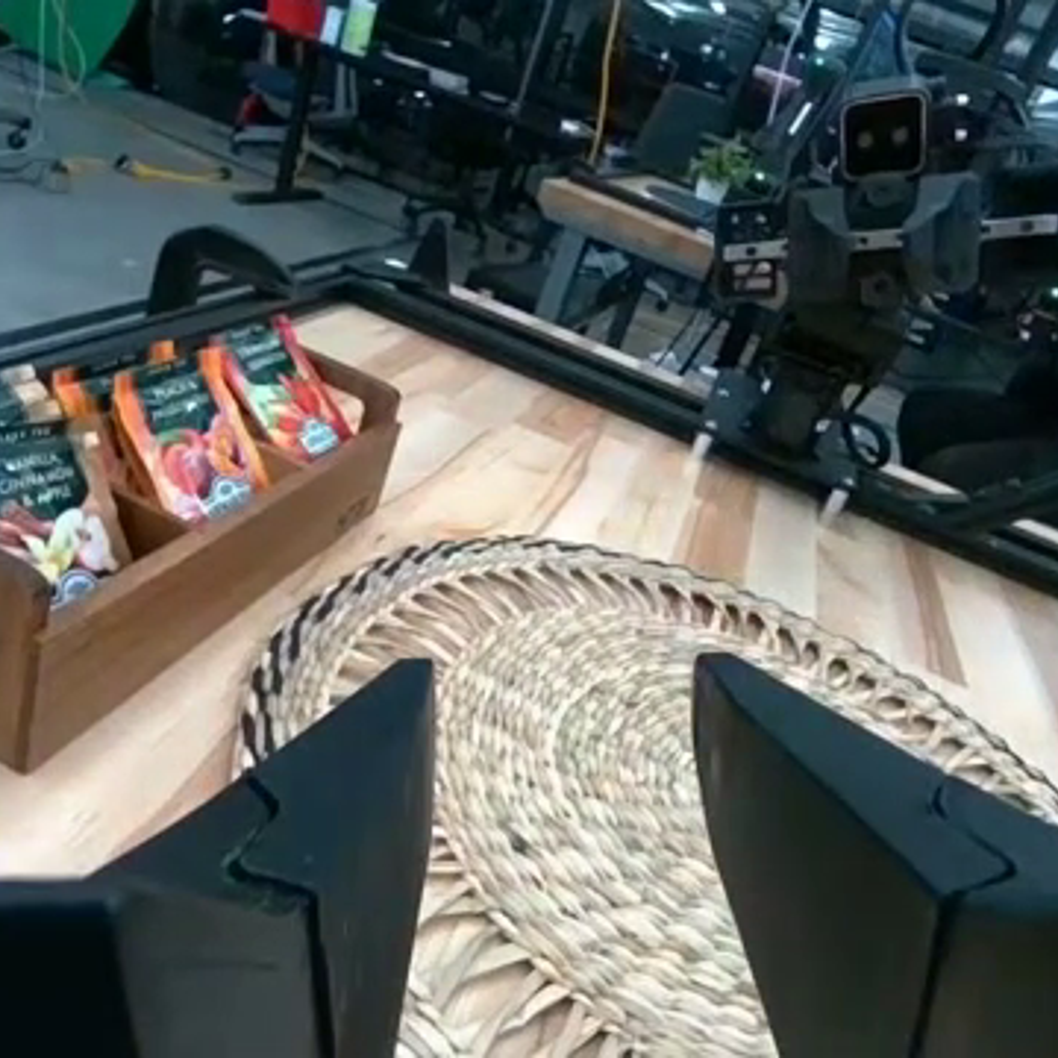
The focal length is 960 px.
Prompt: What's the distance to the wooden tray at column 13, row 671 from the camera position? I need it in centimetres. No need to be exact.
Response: 27

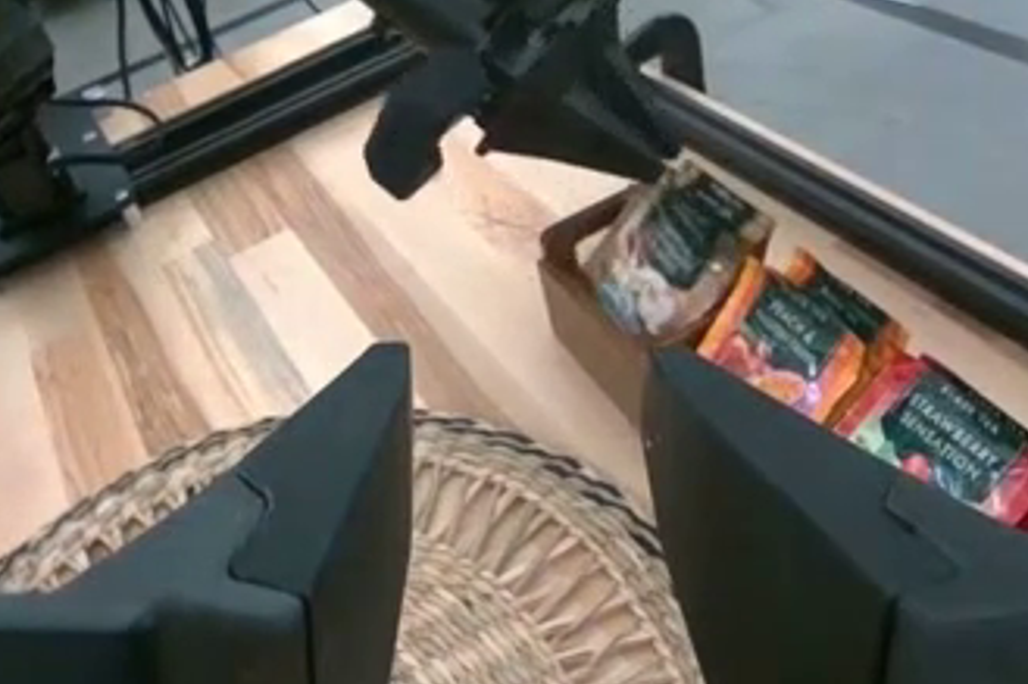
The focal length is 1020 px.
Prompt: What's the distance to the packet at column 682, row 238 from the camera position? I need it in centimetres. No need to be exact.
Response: 46

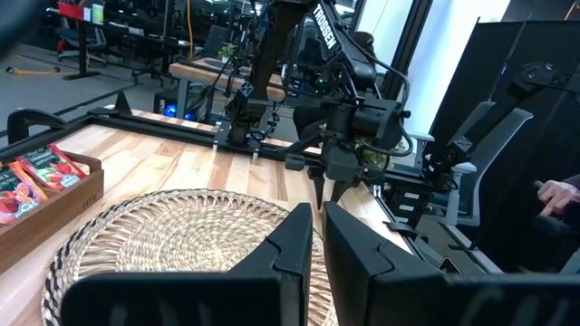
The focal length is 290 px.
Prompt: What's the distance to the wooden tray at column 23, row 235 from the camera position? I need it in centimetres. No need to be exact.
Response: 33

